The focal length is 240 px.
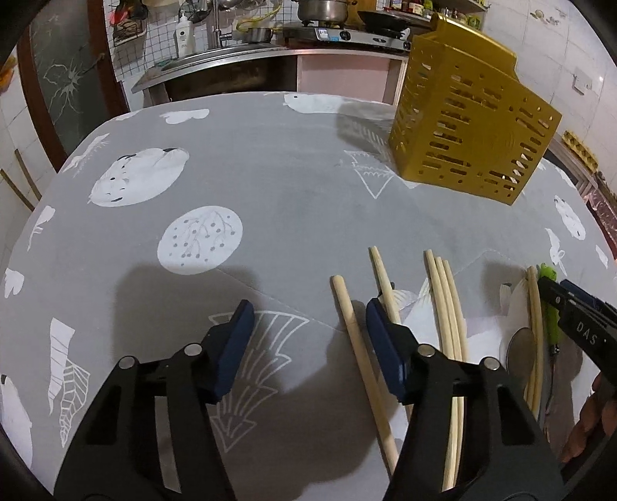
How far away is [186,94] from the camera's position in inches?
27.35

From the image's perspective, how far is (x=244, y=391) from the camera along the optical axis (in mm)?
98

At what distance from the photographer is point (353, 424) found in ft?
0.296

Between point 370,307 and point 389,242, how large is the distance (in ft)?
0.194

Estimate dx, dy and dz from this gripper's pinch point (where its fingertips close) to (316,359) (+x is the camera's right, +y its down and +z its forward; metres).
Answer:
(0.004, 0.023, -0.020)

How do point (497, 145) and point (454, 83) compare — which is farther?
point (497, 145)

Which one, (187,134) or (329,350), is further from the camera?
(187,134)

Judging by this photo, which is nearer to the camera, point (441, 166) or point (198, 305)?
point (198, 305)

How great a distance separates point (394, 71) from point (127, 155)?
128.5 cm

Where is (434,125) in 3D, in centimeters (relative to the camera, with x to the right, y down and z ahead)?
(10.1, -9.6, 15.4)

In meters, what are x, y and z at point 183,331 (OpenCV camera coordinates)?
(-0.069, 0.048, 0.113)

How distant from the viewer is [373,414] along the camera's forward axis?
0.092 metres

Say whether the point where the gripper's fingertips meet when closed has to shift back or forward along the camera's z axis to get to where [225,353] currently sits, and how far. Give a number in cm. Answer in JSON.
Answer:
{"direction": "back", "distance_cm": 5.5}

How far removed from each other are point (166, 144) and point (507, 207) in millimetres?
389

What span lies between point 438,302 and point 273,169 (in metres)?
0.161

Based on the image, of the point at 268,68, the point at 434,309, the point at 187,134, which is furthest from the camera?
the point at 268,68

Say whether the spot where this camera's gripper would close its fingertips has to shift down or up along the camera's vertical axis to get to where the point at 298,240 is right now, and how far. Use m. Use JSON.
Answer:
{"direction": "up", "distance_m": 0.038}

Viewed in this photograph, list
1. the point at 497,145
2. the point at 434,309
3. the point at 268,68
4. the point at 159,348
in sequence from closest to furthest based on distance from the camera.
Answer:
the point at 159,348, the point at 434,309, the point at 497,145, the point at 268,68

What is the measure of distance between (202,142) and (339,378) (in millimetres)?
247

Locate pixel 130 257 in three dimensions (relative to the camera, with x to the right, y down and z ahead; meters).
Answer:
(-0.127, 0.008, 0.136)

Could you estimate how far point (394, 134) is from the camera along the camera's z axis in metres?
0.220

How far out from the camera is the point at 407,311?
0.420ft

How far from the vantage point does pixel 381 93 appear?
1.075 metres

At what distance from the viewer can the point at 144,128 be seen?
244 millimetres

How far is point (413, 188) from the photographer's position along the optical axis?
7.48 inches

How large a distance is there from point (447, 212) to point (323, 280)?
0.126 metres

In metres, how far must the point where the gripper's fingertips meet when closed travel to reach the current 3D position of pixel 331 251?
0.039
